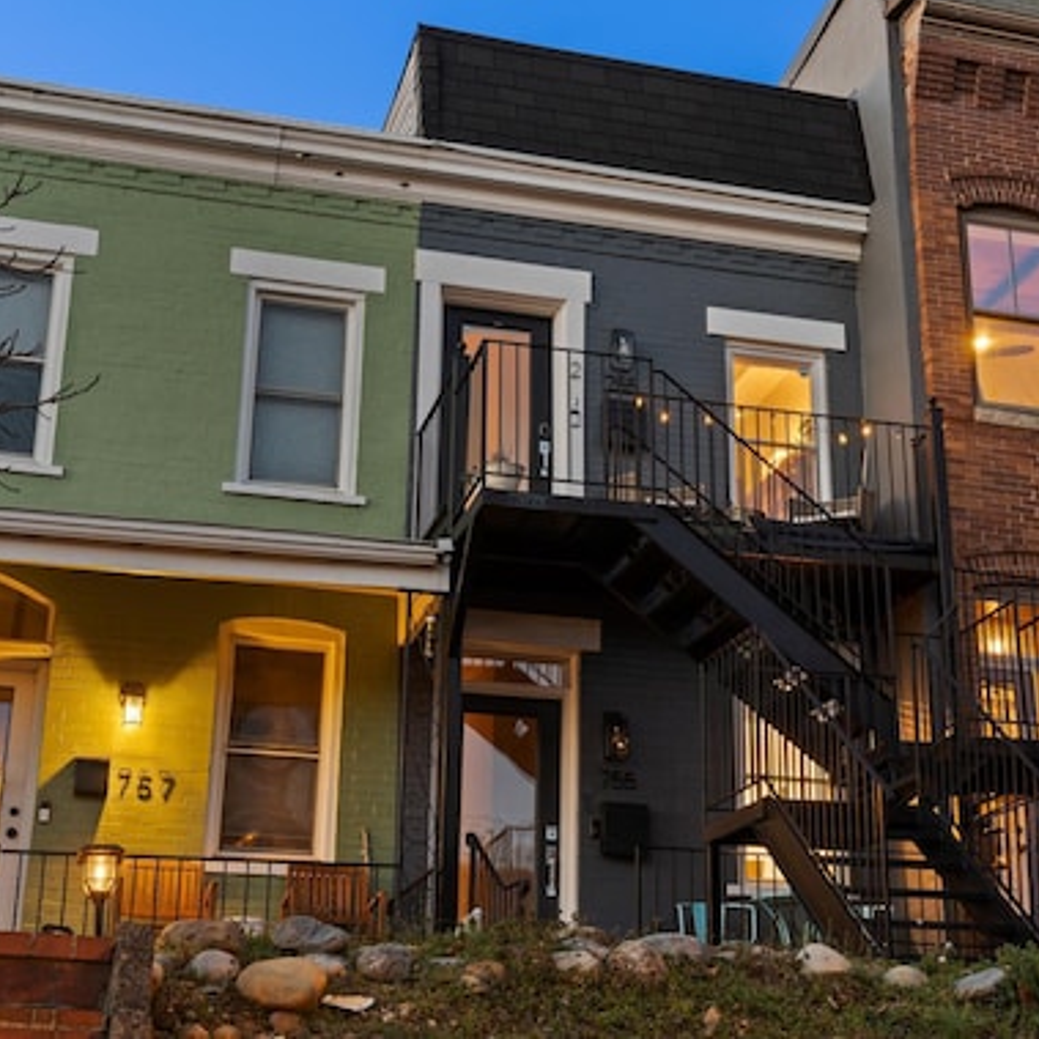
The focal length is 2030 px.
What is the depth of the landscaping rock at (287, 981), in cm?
864.1
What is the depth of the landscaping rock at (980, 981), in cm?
929.7
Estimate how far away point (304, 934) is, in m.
9.461
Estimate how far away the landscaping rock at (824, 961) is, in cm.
962.5
